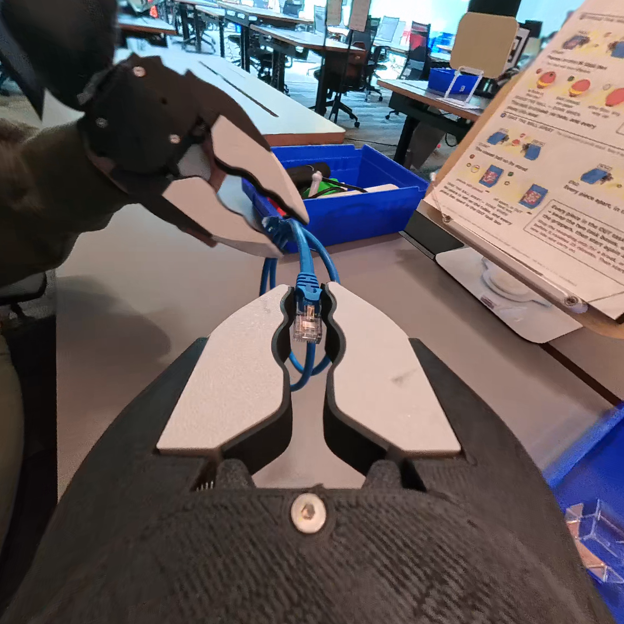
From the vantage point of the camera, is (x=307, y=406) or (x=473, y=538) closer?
(x=473, y=538)

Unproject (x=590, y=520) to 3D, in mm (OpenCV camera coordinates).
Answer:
(231, 173, 254)

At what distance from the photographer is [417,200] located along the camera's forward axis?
563 mm

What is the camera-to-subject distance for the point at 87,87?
155 millimetres

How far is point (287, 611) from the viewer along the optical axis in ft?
0.135

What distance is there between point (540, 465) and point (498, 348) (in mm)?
156

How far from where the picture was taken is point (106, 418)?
0.285 meters

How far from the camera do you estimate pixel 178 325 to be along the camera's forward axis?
0.371m

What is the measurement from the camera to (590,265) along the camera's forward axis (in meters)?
0.349

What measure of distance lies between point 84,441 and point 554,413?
0.508 m

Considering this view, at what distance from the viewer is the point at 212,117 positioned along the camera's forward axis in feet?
0.655

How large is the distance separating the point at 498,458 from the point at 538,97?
526mm

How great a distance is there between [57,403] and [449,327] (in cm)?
48.0

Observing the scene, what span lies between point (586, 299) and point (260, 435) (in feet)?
1.412

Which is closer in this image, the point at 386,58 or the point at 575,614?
the point at 575,614

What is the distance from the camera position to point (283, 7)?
3.928 m

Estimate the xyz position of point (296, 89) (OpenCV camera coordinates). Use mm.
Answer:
(-232, -3328, 4355)

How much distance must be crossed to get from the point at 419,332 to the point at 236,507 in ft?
1.347

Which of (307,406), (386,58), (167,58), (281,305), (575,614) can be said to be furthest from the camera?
(386,58)

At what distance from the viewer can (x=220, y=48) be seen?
14.425 feet

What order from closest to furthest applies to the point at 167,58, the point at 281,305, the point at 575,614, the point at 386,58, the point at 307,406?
1. the point at 575,614
2. the point at 281,305
3. the point at 307,406
4. the point at 167,58
5. the point at 386,58

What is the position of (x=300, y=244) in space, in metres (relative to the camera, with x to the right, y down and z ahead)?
(-0.006, -0.039, 0.170)
